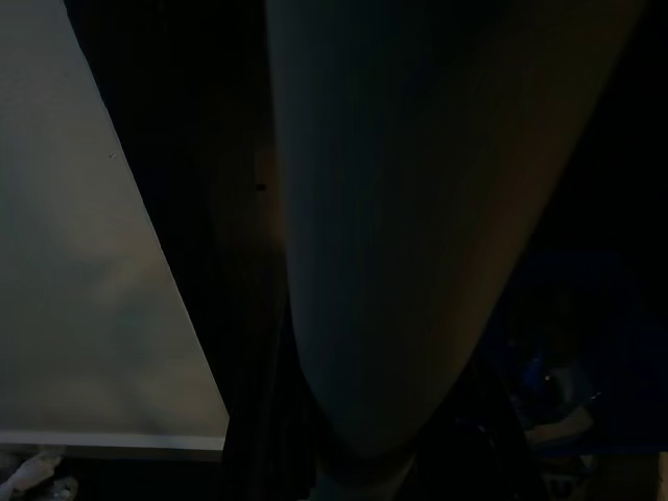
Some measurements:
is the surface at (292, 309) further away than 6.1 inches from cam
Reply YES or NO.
NO
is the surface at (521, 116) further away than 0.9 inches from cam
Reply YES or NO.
YES
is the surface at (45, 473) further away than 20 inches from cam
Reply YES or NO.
YES
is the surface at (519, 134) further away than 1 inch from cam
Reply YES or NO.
YES
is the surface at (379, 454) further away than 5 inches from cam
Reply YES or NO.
NO
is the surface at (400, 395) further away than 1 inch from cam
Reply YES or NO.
YES
